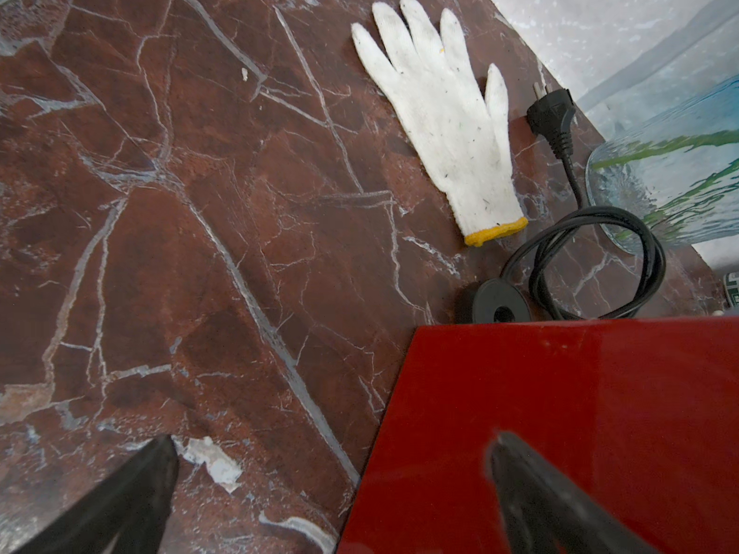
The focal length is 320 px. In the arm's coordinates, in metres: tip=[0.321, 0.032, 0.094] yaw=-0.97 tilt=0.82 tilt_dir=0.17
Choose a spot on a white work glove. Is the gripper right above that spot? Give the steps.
White work glove: pixel (444, 123)
Spot straight below the gripper: (269, 410)
Error right in the picture: about 0.129 m
Error up in the picture: about 0.197 m
Picture right, in the arm's axes = (cos(yaw), sin(yaw)) = (cos(-0.97), sin(-0.97)) = (0.565, -0.825)
Picture up, in the arm's axes = (-sin(yaw), cos(yaw)) = (0.825, 0.565)
Move = error right * picture right + error up * picture up = 0.129 * (0.565, -0.825) + 0.197 * (0.825, 0.565) = (0.235, 0.005) m
Target = tip + move = (0.321, 0.032) + (0.235, 0.005) = (0.556, 0.037) m
Distance to move = sqrt(0.235^2 + 0.005^2) = 0.235 m
Lined up (within 0.02 m)? 0.235 >= 0.02, so no
